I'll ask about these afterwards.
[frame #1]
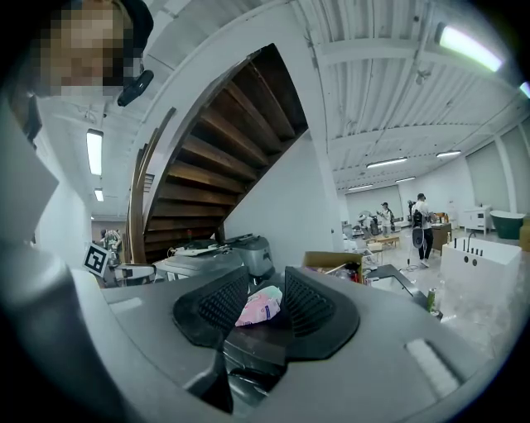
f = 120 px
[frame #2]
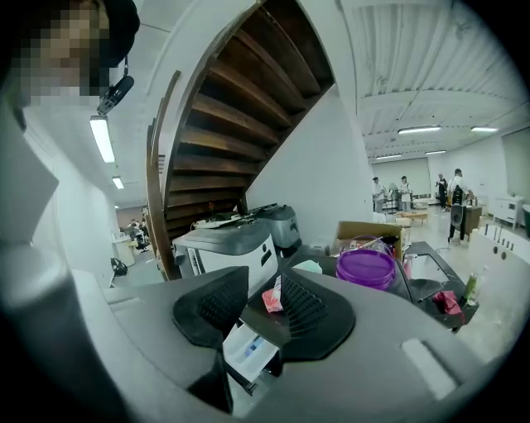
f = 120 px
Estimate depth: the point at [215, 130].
Around 101 cm.
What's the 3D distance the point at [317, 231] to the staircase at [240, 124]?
Around 145 cm.
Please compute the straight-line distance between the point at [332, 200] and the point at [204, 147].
Around 145 cm.
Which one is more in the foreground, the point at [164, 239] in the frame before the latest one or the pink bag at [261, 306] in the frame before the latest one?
The pink bag at [261, 306] in the frame before the latest one.
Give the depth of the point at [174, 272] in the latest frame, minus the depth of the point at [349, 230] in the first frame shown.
-329 cm.
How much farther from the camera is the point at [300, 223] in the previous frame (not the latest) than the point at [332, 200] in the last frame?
23 cm.
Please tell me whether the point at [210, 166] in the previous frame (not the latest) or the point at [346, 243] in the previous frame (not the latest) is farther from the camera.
The point at [346, 243] in the previous frame (not the latest).
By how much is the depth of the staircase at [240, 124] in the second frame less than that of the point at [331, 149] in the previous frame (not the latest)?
103 cm.
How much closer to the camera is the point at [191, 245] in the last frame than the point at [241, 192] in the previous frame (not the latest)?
123 cm.
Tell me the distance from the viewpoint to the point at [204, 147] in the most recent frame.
Around 100 cm.
